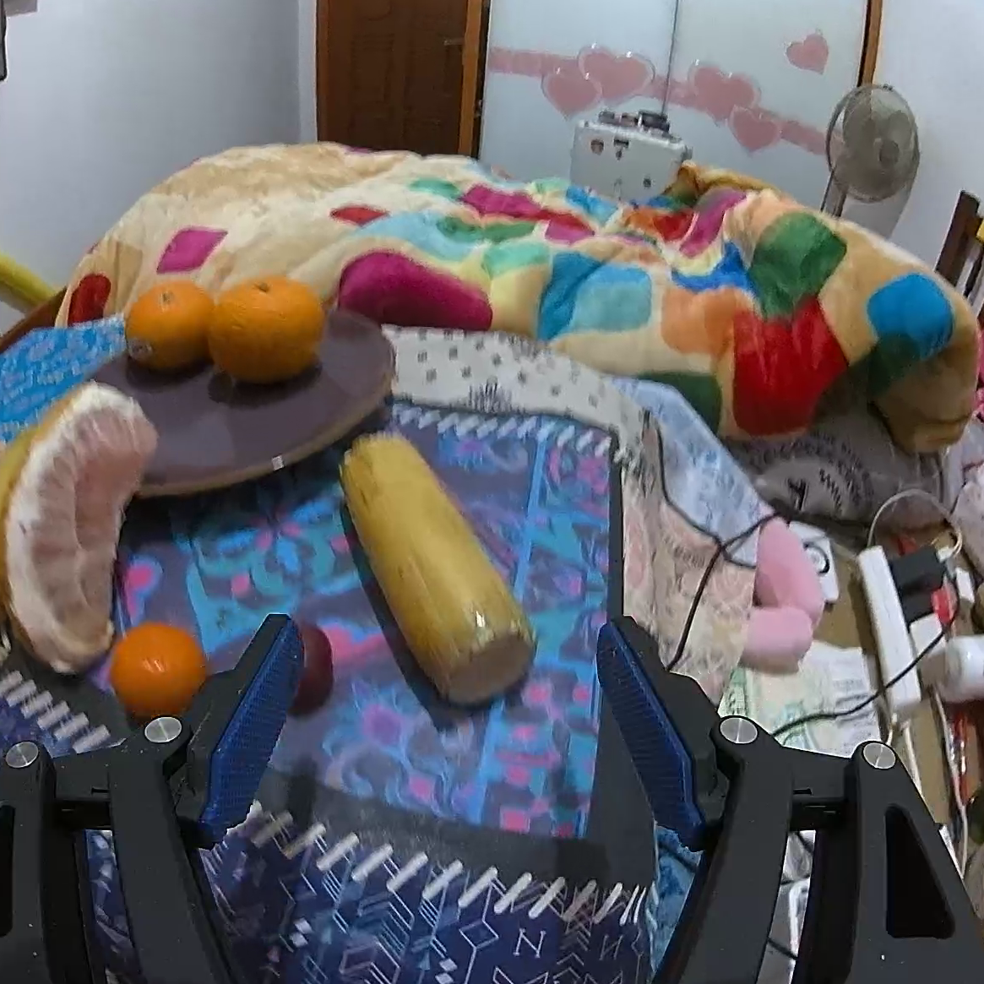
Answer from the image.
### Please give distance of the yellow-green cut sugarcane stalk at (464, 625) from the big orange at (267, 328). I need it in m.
roughly 0.193 meters

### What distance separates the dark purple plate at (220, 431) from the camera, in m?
roughly 0.250 meters

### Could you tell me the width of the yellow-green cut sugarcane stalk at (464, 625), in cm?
roughly 3.5 centimeters

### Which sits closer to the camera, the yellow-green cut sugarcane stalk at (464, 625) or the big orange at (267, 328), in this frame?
the yellow-green cut sugarcane stalk

